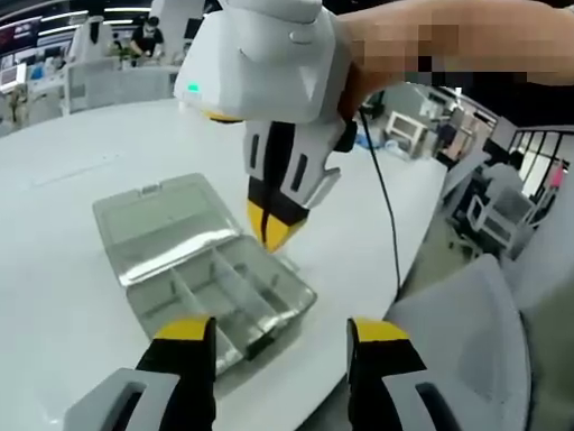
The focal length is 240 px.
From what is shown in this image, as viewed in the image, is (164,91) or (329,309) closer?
(329,309)

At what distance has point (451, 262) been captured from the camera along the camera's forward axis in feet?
6.131

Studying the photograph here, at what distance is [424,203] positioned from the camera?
67.2 centimetres

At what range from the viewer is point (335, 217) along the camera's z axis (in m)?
0.465

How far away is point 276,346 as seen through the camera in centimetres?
22.9

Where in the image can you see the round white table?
(9,294)

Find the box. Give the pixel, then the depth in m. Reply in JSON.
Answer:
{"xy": [244, 294], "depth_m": 0.230}

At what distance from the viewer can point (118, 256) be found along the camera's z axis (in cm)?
20.5

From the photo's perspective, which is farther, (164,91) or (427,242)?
(427,242)

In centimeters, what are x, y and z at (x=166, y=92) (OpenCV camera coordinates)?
(-59.7, -62.1, 97.1)

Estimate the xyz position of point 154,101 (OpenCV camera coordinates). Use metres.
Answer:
(-0.624, -0.545, 0.911)

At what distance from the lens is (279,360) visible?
215 mm

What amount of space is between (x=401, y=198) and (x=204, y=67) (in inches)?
26.86

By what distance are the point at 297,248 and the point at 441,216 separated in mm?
2960

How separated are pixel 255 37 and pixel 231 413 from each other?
259 mm

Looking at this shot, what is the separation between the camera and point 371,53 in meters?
0.109

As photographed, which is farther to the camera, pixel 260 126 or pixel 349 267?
pixel 349 267

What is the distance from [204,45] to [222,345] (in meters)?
0.201

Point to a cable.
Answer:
[391,213]

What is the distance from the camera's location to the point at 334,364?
224mm
